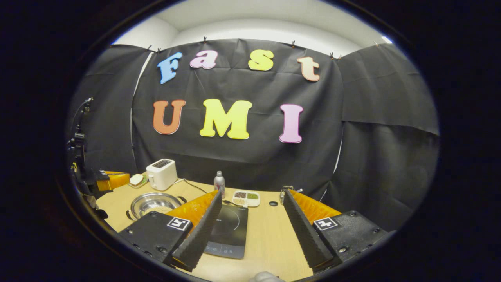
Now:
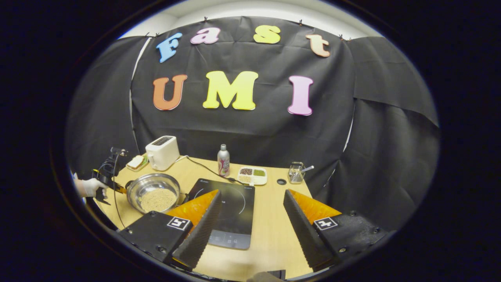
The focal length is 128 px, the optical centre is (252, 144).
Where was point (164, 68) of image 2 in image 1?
[164, 91]
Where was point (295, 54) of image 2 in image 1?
[287, 81]
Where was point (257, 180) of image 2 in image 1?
[251, 203]
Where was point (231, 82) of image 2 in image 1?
[226, 111]
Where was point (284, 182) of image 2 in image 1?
[276, 204]
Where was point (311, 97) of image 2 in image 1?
[301, 124]
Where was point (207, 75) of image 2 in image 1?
[204, 103]
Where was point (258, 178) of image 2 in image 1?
[251, 200]
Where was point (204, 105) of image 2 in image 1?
[201, 133]
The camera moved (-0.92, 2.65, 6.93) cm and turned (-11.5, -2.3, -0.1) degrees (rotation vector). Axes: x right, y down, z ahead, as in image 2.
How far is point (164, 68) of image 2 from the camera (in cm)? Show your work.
Match in image 1: (164, 91)
Lens distortion: too large to triangulate
Depth by eye ≈ 67.7 cm
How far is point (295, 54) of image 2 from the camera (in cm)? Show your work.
Match in image 1: (287, 81)
Lens distortion: too large to triangulate
Depth by eye ≈ 64.2 cm
